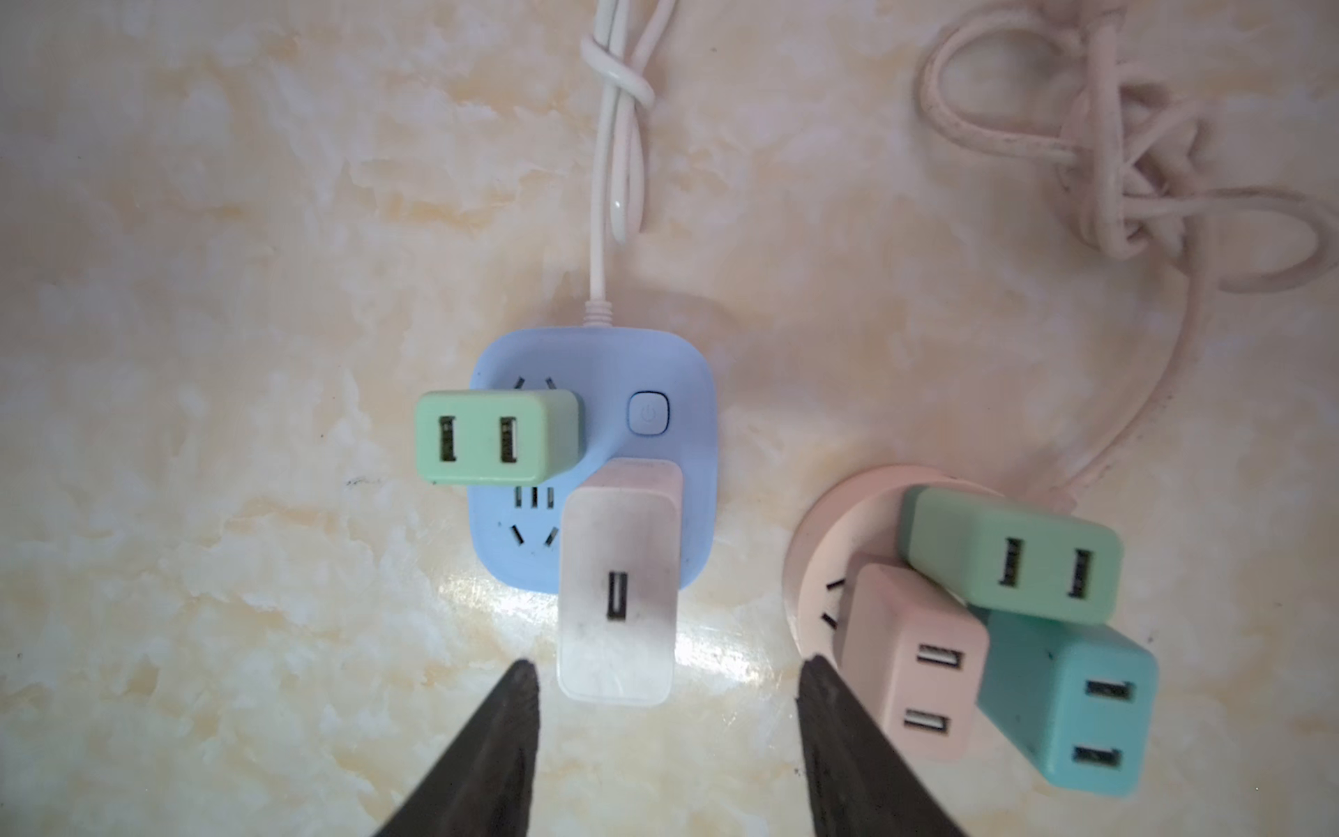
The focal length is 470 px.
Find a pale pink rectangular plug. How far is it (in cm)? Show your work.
Position in the image: (913, 646)
Edges: (840, 644), (981, 677)
Size in the image = sqrt((981 - 840)^2 + (677 - 644)^2) = 145 px
Physical size: about 4.3 cm
Depth = focal length * physical size / size in the image = 470 * 4.3 / 145 = 13.9 cm
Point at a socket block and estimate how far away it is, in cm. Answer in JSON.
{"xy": [490, 437], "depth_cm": 13.5}
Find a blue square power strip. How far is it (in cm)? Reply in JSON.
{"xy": [639, 376], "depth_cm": 17.5}
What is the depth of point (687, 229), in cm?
20.0
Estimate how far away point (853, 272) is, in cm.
19.7
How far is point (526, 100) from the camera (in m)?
0.203
